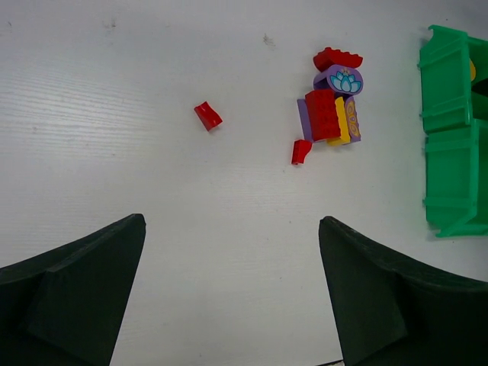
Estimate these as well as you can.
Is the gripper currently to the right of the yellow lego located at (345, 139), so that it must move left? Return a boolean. False
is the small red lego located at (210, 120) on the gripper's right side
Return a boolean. False
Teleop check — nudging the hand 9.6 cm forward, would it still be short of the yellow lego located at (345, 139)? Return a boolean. True
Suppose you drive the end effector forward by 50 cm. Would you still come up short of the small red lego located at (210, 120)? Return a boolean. False
